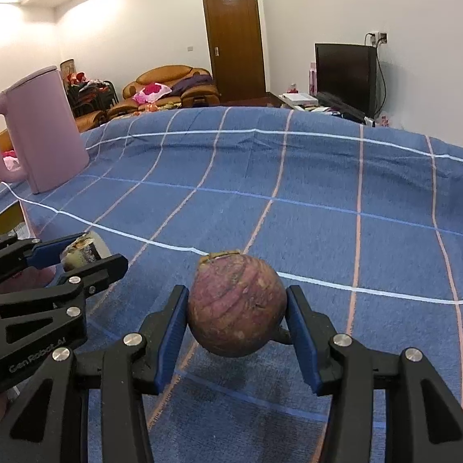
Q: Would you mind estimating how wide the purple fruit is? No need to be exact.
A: Around 4 centimeters, I'd say.
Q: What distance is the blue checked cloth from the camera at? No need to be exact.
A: About 20 centimeters.
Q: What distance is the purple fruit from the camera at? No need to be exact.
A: Estimated at 10 centimeters.
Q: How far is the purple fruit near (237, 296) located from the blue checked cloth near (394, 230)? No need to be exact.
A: I'd say 18 centimeters.
